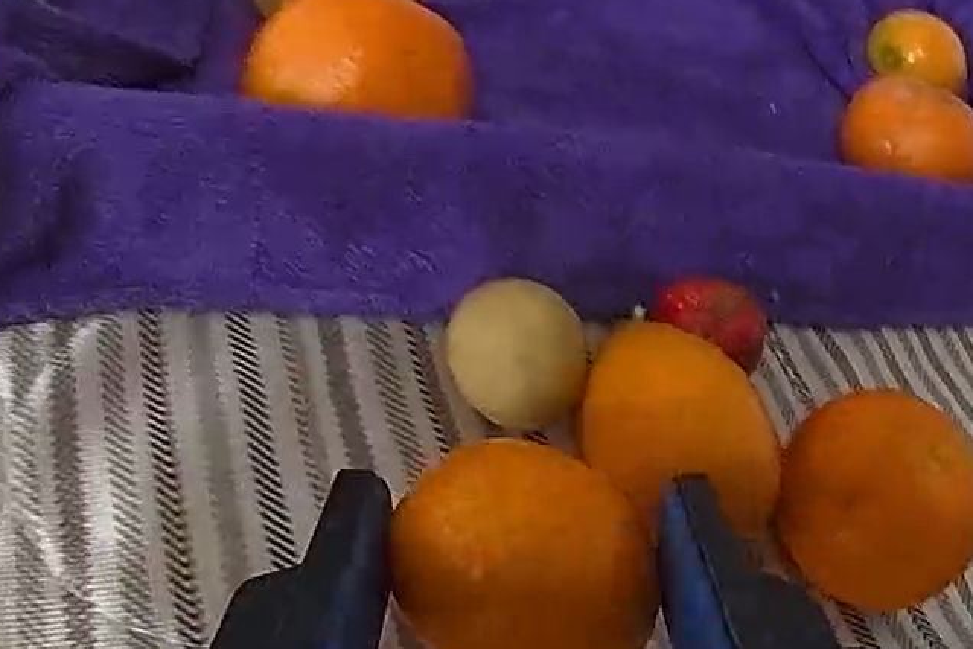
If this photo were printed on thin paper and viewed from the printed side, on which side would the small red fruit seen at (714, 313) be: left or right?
right
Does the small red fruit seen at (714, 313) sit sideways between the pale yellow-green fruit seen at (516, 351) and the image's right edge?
yes
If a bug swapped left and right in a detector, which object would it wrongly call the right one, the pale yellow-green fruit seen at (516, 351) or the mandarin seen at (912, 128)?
the pale yellow-green fruit
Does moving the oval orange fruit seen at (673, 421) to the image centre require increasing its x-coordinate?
no
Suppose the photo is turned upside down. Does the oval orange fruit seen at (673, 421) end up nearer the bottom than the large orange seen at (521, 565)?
yes
